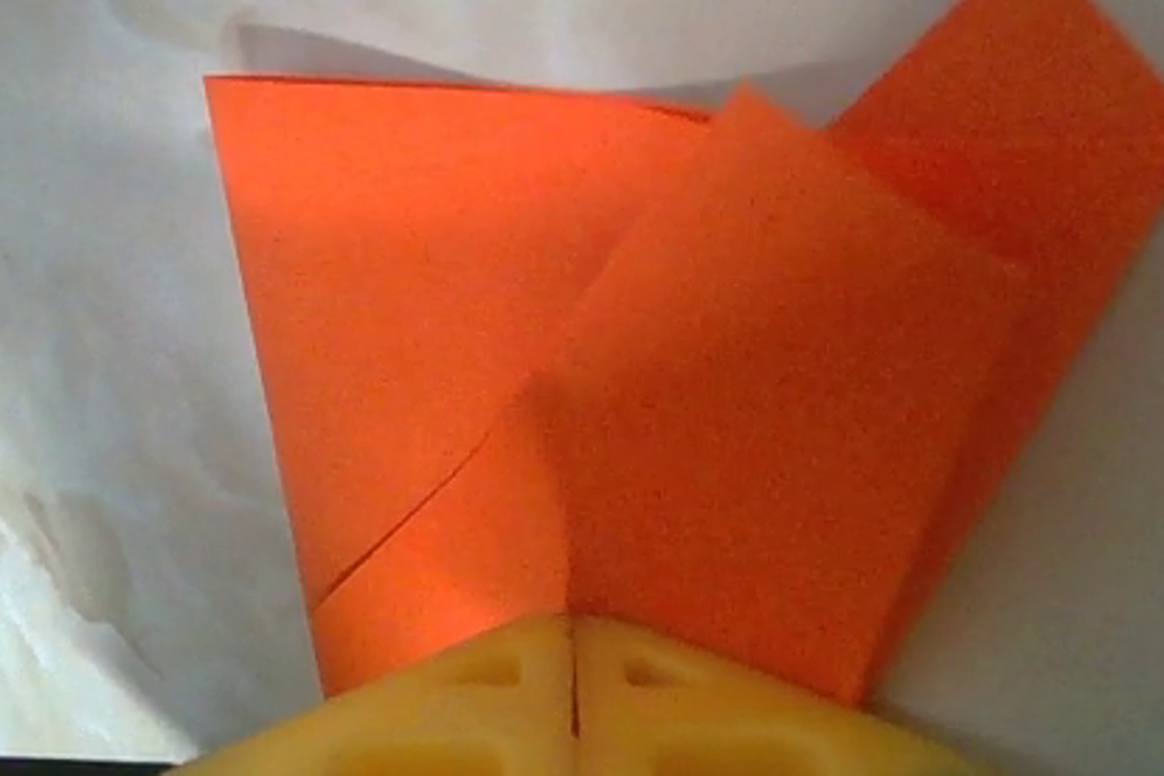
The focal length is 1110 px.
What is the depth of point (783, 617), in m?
0.077
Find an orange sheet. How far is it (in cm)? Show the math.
Location: (693, 375)
Opposite edges: (704, 117), (799, 683)
Apparent size = √((799 − 704)² + (683 − 117)²) = 574 px
Actual size ≈ 4.0 cm
Distance from the camera = focal length × actual size ÷ apparent size = 1110 × 4.0 ÷ 574 = 7.7 cm
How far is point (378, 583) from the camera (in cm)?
11.1
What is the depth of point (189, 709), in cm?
16.4
